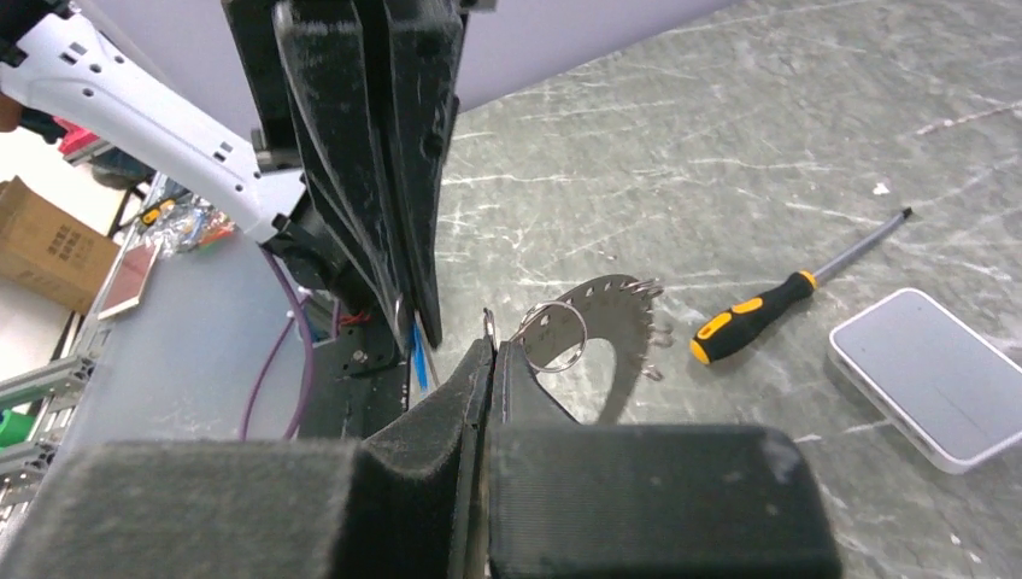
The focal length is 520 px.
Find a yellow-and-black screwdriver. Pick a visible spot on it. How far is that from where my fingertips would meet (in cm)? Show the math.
Where the fingertips would meet: pixel (500, 352), depth ≈ 14.9 cm
Yellow-and-black screwdriver: pixel (729, 332), depth ≈ 37.5 cm
Forward = object depth - fingertip depth = 37.5 - 14.9 = 22.6 cm
Right of the fingertips ≈ 15.6 cm
Down from the fingertips ≈ 1.4 cm
Straight-line distance = √(forward² + right² + down²) = √(22.6² + 15.6² + 1.4²) = 27.5 cm
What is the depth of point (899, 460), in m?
0.319
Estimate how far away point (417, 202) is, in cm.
18.2
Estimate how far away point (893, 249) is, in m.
0.390
